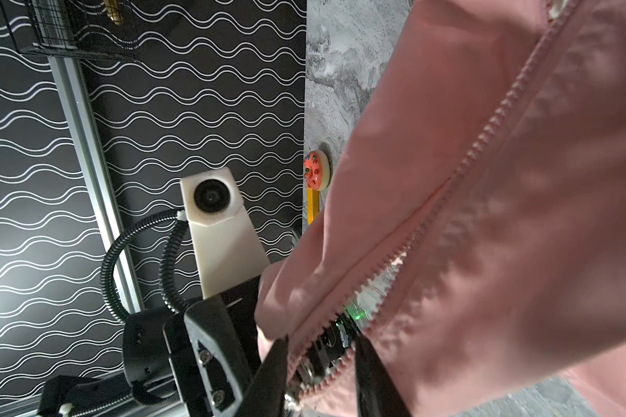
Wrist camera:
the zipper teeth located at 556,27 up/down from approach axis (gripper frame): 10 cm up
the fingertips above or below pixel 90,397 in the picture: above
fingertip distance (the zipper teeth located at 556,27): 15 cm
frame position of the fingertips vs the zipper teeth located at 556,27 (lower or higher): lower
